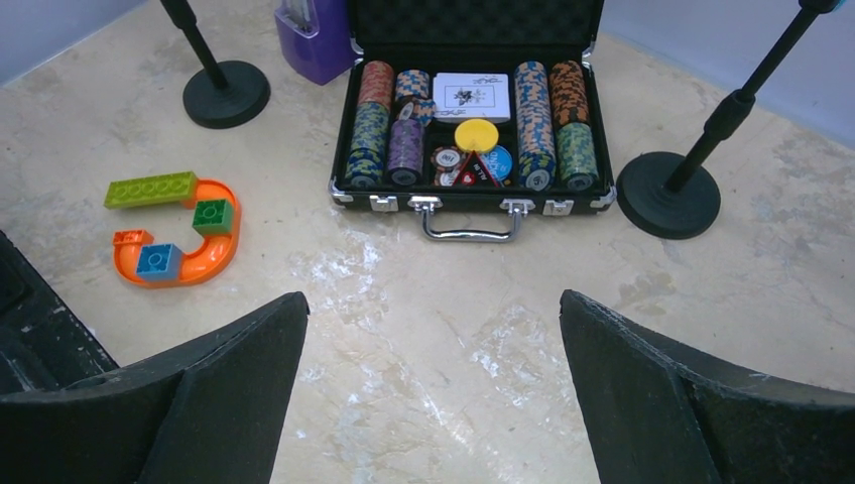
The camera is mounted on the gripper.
1. teleop here, will the blue brick fit between the pads at 2 centimeters open? Yes or no?
No
2. What is the distance between the camera and the blue brick?
Approx. 42.6 centimeters
